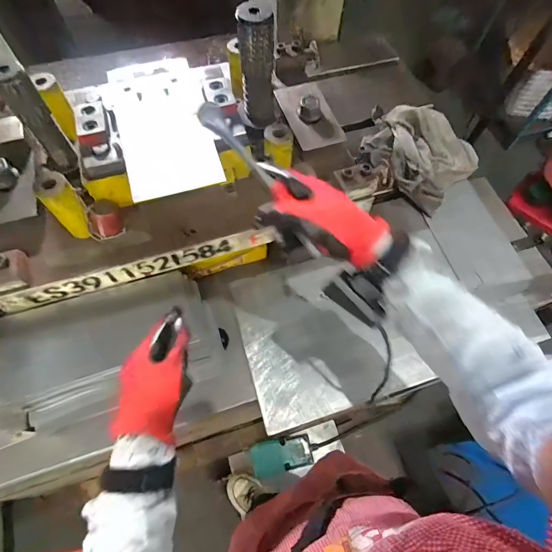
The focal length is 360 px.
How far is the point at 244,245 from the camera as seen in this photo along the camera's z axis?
0.571 meters

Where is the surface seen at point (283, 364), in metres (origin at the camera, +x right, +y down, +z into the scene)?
(0.012, 0.143, 0.586)

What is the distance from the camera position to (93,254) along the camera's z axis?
521 millimetres

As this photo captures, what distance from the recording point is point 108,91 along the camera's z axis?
1.801 ft

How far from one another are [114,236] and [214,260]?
0.147 meters

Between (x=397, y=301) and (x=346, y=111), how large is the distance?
0.800 m

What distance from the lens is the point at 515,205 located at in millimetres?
1049

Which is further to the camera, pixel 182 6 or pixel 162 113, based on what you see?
pixel 182 6

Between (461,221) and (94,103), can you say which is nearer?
(94,103)

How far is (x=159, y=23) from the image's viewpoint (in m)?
1.785

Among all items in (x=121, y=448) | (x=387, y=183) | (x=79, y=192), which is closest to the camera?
(x=121, y=448)

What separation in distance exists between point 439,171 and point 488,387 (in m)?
0.542

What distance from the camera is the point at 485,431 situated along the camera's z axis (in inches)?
12.75

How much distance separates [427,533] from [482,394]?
0.471 feet

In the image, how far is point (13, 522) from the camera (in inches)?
52.95

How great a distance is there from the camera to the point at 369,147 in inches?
30.18

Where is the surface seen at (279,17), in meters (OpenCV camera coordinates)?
(0.008, -0.623, 0.875)

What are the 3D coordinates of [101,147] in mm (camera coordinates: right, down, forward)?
(-236, -174, 495)

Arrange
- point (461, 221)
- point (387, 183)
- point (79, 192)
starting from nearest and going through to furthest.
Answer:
1. point (79, 192)
2. point (387, 183)
3. point (461, 221)

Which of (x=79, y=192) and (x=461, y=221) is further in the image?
(x=461, y=221)

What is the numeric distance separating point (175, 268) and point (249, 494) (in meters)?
0.946

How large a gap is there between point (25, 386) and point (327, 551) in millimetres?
442

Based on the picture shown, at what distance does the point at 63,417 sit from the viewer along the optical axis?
53.5cm
